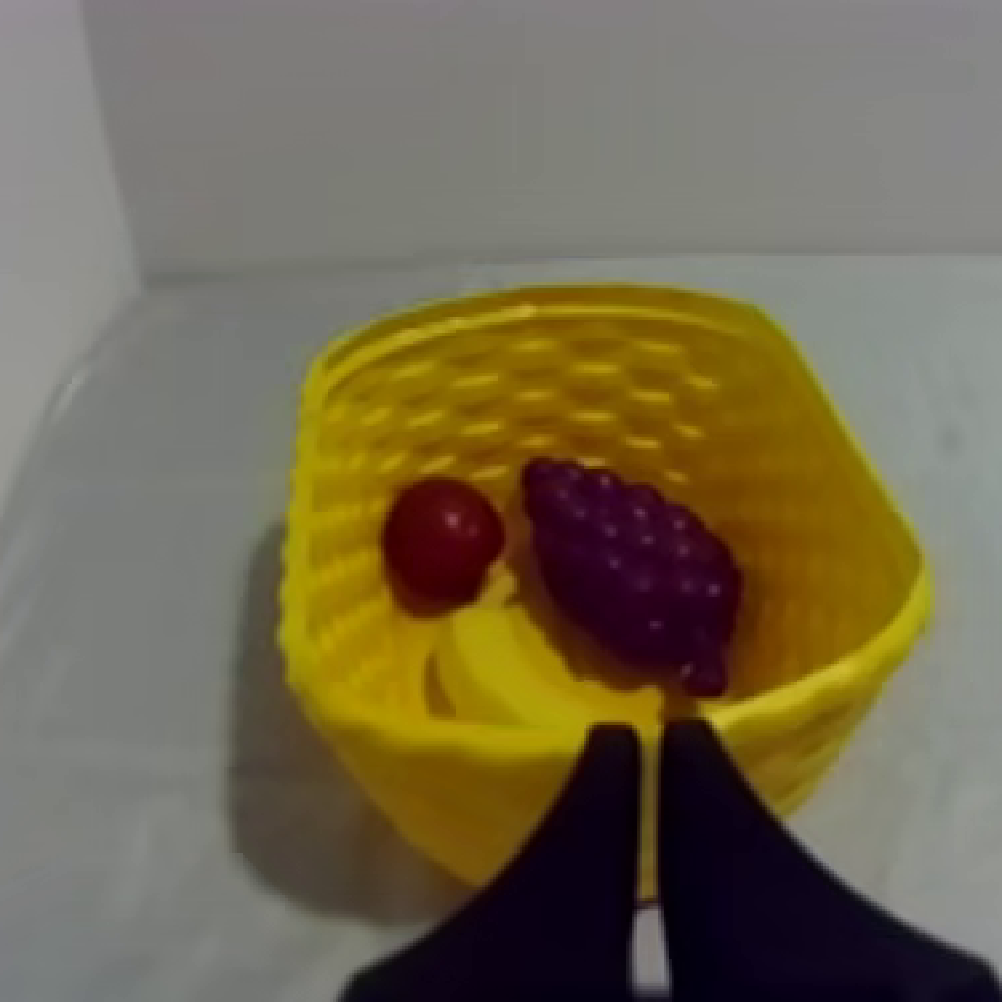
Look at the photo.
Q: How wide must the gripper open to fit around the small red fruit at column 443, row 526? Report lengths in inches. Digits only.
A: 1.9
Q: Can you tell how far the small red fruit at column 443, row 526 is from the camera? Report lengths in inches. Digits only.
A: 16.5
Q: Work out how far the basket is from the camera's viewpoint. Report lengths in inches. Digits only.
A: 17.6
